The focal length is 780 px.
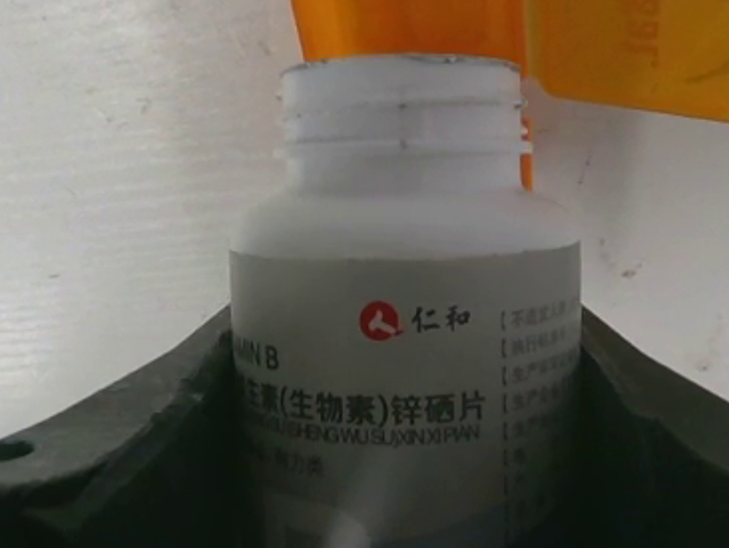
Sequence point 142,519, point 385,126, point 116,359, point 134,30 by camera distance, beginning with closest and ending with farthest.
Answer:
point 142,519 → point 385,126 → point 134,30 → point 116,359

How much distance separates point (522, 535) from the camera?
9.9 cm

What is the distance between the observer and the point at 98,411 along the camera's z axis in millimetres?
90

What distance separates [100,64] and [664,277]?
141mm

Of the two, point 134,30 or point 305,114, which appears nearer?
point 305,114

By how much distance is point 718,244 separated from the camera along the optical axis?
18.5 cm

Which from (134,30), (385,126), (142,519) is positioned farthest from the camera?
(134,30)

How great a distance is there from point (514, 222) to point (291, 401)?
0.036m

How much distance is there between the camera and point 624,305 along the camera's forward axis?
0.198 meters

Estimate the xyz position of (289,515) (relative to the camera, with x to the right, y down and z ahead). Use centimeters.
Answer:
(-0.9, 3.0, 10.1)

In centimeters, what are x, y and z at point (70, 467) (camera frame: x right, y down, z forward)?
(-2.4, 1.6, 6.8)

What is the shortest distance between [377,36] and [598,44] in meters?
0.037

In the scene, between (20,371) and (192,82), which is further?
(20,371)

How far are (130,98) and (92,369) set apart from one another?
84 millimetres

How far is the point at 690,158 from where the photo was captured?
170 mm

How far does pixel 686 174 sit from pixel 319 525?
122mm

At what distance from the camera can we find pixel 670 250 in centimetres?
18.6

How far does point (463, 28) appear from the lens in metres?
0.125

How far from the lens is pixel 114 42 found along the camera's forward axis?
15.9 cm

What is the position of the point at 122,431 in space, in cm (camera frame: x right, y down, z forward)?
(-2.5, 1.6, 8.3)

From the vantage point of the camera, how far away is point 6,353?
0.215 m

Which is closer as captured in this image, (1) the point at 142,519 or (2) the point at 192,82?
(1) the point at 142,519

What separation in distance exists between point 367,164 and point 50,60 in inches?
3.81
